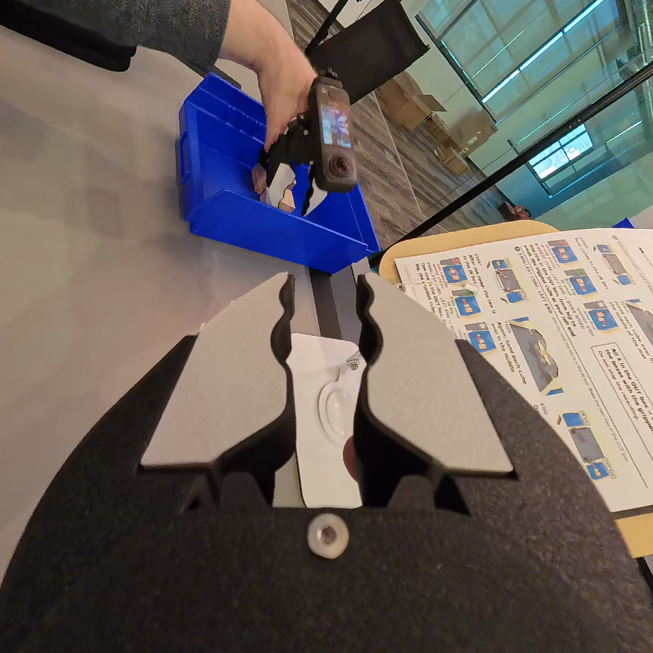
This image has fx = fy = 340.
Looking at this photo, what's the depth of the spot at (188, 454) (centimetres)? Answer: 6.5 centimetres, roughly.
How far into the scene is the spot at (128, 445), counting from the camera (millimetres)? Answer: It's about 66 millimetres away.
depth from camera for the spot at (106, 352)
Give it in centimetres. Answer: The depth is 31.2 centimetres.
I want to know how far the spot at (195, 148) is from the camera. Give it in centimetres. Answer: Depth: 42.3 centimetres.
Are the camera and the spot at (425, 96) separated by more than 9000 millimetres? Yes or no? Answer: No
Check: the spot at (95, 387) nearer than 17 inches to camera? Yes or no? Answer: Yes
